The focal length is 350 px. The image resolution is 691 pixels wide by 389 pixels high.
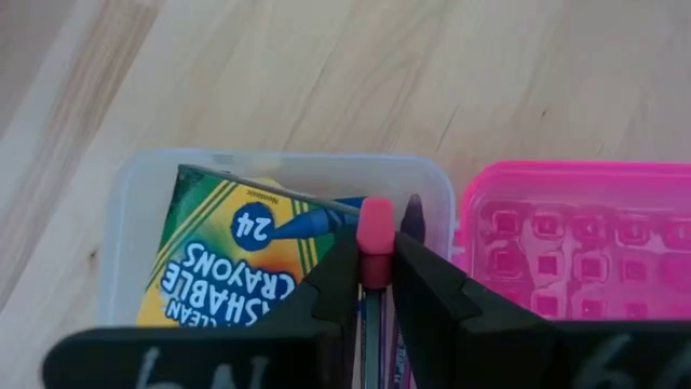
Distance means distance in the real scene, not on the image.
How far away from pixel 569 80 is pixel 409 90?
0.244 feet

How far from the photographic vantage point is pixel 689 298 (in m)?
0.142

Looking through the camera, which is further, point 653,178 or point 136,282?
point 136,282

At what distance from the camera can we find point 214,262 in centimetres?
11.8

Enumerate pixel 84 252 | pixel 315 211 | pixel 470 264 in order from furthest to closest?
pixel 84 252 > pixel 470 264 > pixel 315 211

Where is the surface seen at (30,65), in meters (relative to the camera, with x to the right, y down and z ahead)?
(-0.168, -0.069, 0.186)

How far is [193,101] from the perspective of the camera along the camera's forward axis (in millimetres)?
176

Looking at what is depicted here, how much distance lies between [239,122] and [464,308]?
14.3cm

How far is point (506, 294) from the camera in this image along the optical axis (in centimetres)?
15.1

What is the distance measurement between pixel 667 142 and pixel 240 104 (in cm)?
19.9

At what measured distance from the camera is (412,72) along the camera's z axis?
168 mm

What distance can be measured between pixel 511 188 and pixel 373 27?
0.101 metres

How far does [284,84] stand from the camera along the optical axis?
0.173m

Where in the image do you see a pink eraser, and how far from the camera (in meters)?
(375, 263), 0.098 meters

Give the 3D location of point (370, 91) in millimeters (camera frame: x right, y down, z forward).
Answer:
(13, -50, 169)

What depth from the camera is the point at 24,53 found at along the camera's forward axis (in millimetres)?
187

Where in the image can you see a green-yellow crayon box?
(239, 259)

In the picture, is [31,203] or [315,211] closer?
[315,211]

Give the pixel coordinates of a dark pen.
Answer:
[412, 212]

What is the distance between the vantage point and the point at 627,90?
0.160 meters
